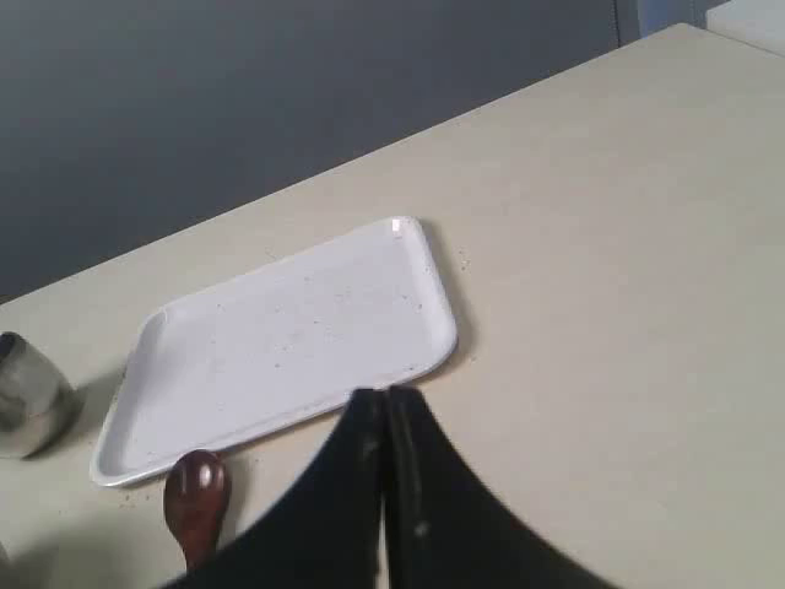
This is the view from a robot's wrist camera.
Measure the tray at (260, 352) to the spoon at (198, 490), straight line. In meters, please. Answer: 0.131
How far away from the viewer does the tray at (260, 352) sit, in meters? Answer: 0.476
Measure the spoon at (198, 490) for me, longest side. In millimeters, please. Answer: 57
